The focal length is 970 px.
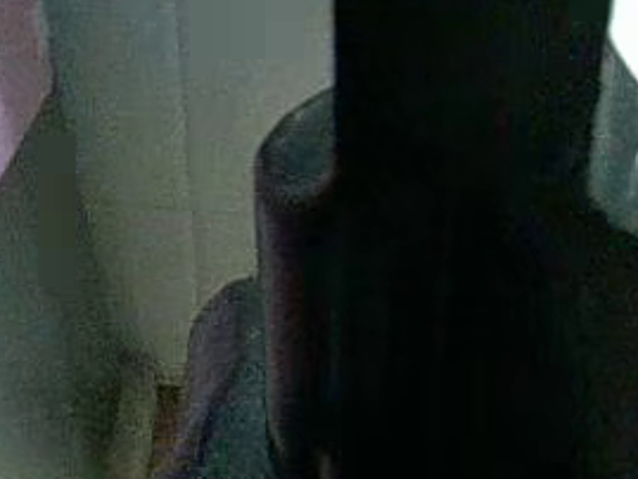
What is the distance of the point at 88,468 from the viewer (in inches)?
34.51

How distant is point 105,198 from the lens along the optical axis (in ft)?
3.079

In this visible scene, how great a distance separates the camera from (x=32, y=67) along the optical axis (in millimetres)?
692

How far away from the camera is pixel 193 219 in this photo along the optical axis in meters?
0.945

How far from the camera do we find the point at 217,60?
0.848 meters

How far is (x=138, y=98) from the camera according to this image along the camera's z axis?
87.4 centimetres

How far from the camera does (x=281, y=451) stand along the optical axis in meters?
0.061
